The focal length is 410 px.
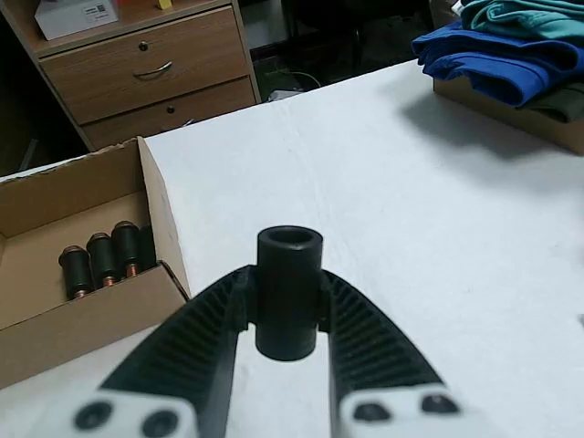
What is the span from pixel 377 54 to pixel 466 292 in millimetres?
1454

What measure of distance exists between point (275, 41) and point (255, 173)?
1442 millimetres

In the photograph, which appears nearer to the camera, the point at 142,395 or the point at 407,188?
the point at 142,395

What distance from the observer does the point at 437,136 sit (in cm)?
34.6

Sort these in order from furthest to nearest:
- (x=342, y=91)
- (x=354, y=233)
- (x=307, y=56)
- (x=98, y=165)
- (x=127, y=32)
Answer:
(x=307, y=56) > (x=127, y=32) > (x=342, y=91) > (x=98, y=165) > (x=354, y=233)

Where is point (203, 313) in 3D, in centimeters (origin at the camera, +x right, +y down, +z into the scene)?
(-2.3, 2.7, 11.1)

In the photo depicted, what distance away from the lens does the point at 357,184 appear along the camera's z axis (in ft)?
1.064

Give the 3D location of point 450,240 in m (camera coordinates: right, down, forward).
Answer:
(0.107, 0.017, 0.274)

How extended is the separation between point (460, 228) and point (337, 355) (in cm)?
21.2

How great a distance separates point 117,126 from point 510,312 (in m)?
1.038

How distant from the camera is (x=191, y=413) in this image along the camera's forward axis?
7.2cm

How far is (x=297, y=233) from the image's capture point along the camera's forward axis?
14.3 cm

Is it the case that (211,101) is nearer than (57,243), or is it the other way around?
(57,243)

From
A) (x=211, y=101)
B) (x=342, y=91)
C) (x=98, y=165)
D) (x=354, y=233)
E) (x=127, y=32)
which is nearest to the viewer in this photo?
(x=354, y=233)

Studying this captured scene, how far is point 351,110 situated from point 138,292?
254mm

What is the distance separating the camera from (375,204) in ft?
1.007

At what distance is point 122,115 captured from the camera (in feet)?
3.424

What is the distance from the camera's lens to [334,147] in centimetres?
36.1

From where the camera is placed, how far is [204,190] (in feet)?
1.158

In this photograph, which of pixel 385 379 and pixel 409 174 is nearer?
pixel 385 379

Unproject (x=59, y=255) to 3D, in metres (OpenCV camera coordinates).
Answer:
(-0.181, 0.033, 0.328)

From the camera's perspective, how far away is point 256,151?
1.232 ft

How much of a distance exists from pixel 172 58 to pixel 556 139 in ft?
2.858
